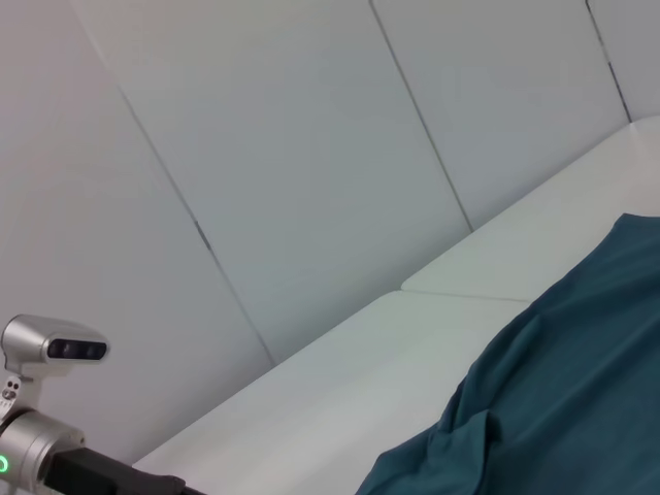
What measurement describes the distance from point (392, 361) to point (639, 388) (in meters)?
0.307

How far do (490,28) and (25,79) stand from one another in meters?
0.698

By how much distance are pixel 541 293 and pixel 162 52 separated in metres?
0.577

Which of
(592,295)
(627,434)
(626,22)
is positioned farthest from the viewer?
(626,22)

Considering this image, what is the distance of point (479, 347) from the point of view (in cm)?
65.3

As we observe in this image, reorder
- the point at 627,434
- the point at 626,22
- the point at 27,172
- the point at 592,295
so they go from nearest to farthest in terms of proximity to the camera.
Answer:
the point at 627,434, the point at 592,295, the point at 27,172, the point at 626,22

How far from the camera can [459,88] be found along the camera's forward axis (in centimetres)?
101.7

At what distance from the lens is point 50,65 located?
793mm

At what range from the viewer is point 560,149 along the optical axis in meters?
1.104

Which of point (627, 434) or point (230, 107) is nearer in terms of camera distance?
point (627, 434)

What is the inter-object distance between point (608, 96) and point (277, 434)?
85.3 cm

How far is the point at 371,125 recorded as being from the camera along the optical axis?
3.173ft

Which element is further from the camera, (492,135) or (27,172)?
(492,135)

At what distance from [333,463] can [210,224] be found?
42.0 centimetres

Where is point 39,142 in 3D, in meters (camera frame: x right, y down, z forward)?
(-0.371, -0.137, 0.793)

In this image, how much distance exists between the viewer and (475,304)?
75.9 cm

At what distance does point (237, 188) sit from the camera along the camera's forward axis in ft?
2.931

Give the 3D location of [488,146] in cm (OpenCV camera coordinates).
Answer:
(25.5, -17.5, 104.8)

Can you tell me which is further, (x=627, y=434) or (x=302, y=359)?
(x=302, y=359)

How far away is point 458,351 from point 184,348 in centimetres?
40.5

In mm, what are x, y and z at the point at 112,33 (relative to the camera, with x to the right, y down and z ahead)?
(-289, -284, 819)

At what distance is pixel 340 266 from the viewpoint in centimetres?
96.2

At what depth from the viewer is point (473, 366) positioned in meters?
0.582
